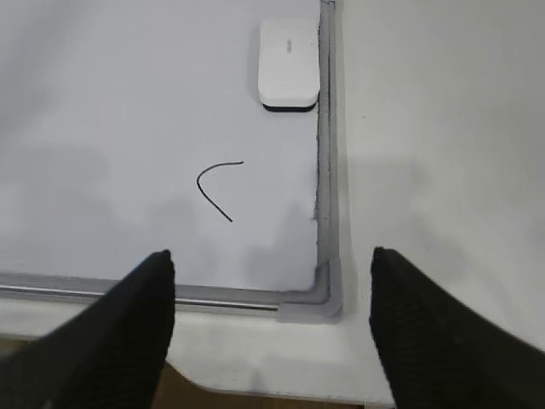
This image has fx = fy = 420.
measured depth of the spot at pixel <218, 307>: 30.9 cm
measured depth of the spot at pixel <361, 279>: 33.4 cm
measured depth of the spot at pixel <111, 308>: 8.5 cm
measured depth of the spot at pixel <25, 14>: 51.3 cm
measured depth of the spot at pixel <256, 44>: 48.5 cm
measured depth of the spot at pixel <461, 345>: 7.3 cm
